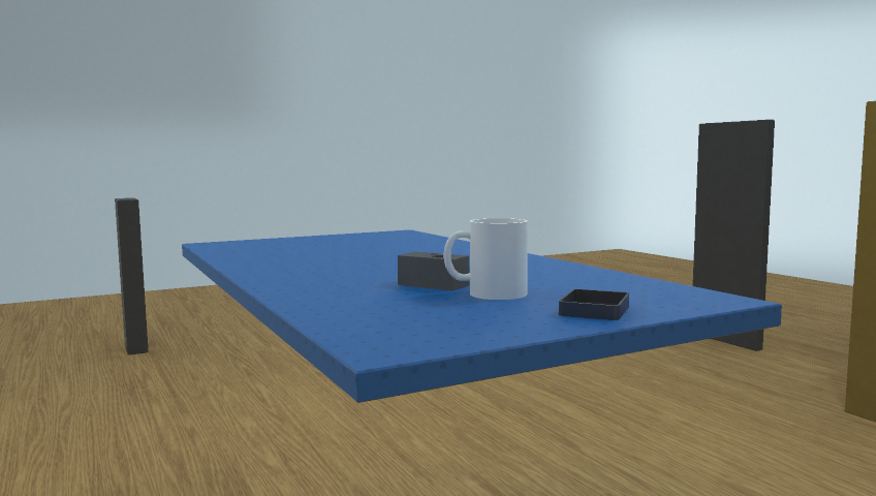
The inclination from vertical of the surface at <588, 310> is 0 deg.
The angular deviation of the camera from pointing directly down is 83 deg.
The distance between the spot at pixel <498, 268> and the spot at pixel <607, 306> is 17.2 cm.
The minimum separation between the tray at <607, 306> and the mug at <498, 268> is 7.2 cm.
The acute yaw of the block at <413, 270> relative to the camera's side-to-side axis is 31 deg.
